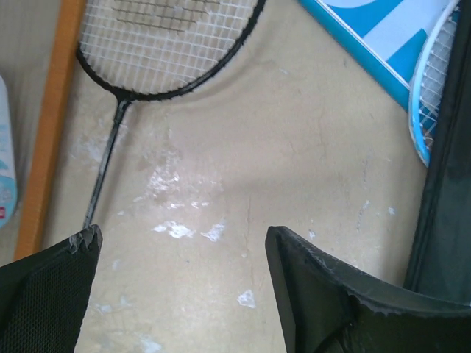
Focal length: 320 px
- Is it false that the black racket at 157,44 sits left of the photo's centre?
- No
- Suppose a toy car drives from the blue cover at 380,29 straight to the photo's left side. Does it have to cross the middle of the photo?
- Yes
